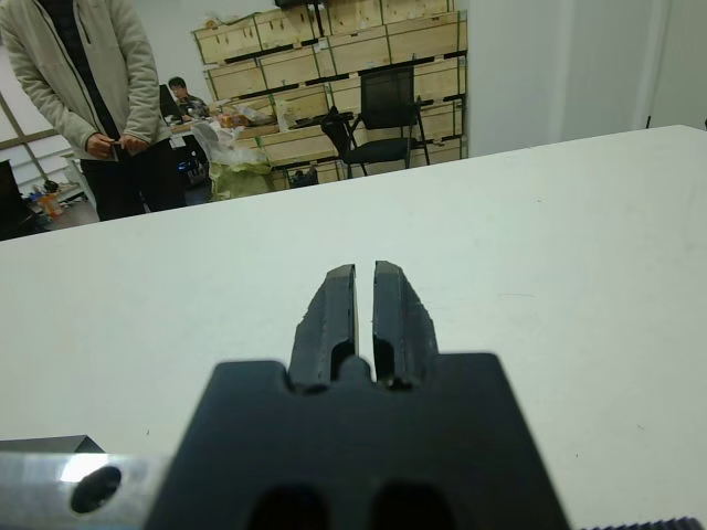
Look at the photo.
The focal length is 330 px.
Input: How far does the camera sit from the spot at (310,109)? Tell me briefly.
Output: 2.9 metres, roughly.
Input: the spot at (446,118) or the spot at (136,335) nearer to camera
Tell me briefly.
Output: The nearer one is the spot at (136,335).
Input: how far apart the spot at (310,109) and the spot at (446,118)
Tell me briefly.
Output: I get 1.2 metres.
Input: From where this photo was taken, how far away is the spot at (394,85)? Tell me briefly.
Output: I'd say 2.3 metres.
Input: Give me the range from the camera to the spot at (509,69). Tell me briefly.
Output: The depth is 2.4 metres.
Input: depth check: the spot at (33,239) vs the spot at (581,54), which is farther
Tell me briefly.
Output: The spot at (581,54).
